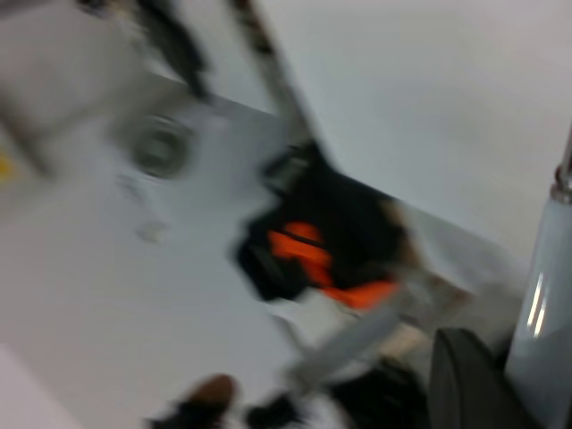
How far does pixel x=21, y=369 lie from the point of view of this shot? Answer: About 2.57 m
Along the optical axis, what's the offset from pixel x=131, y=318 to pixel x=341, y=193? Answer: About -1.39 m
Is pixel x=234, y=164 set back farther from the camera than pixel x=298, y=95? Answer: Yes
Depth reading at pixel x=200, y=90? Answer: About 1.68 m
